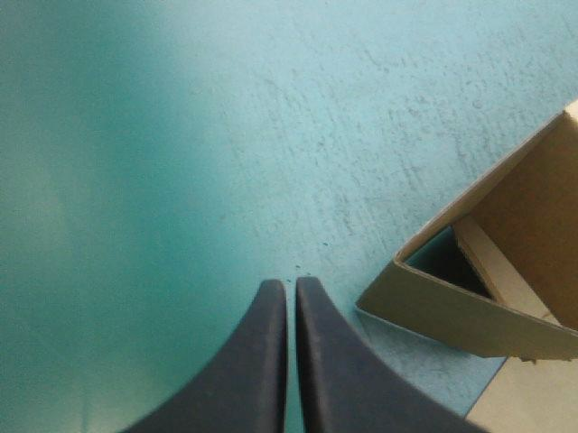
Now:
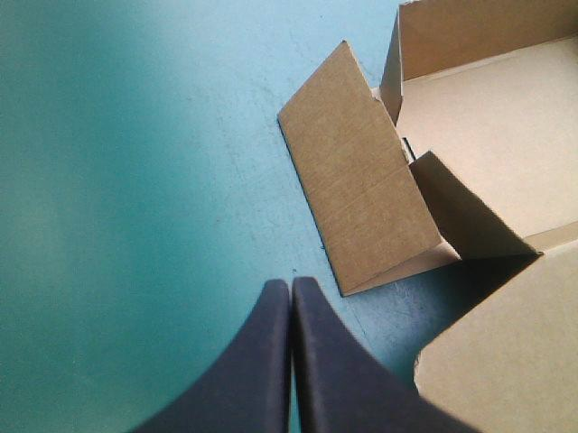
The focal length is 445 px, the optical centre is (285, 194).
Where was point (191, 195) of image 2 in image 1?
[194, 190]
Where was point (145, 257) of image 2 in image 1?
[149, 254]
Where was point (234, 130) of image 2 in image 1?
[237, 124]
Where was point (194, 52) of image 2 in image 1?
[196, 43]
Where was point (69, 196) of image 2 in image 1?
[71, 191]
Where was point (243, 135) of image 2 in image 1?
[246, 130]
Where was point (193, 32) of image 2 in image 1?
[195, 21]
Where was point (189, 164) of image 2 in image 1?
[191, 159]
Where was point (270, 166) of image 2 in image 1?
[273, 161]
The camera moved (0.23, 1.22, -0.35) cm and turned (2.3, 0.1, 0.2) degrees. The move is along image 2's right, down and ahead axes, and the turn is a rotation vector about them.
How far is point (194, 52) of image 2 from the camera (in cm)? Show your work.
Same point in image 1: (196, 43)
Lens distortion: small
Corrected for the turn = (196, 43) rotated by (-2.3, -0.1, -0.2) degrees = (196, 63)
Shift in y = 63 - 52 = 11 px
Pixels from centre = 63 - 194 = -131 px
Depth = (focal length × move down - pixels from centre × move ahead) / shift = (445 × 1.22 - (-131) × (-0.35)) / 11 = (542.9 - 45.85) / 11 = 497.05 / 11 = 45.2 cm
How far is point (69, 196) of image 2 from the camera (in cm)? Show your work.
Same point in image 1: (71, 191)
Lens distortion: small
Corrected for the turn = (71, 191) rotated by (-2.3, -0.1, -0.2) degrees = (70, 210)
Shift in y = 210 - 196 = 14 px
Pixels from centre = 210 - 194 = 16 px
Depth = (focal length × move down - pixels from centre × move ahead) / shift = (445 × 1.22 - 16 × (-0.35)) / 14 = (542.9 - (-5.6)) / 14 = 548.5 / 14 = 39.2 cm
